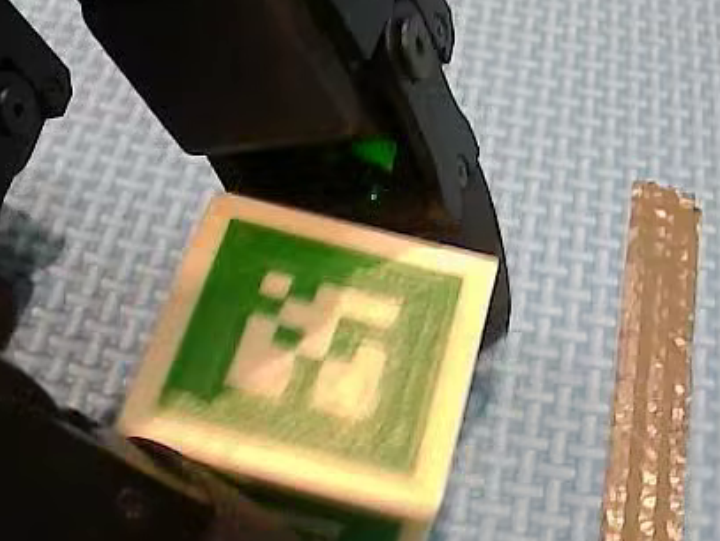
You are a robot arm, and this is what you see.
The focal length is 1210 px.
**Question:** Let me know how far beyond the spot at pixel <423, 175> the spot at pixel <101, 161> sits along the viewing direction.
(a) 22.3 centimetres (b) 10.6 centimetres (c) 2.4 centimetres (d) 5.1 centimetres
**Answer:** (d) 5.1 centimetres

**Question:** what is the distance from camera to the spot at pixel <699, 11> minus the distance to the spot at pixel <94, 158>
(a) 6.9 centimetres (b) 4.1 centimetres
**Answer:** (b) 4.1 centimetres

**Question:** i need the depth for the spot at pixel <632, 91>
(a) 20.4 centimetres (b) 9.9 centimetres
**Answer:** (a) 20.4 centimetres

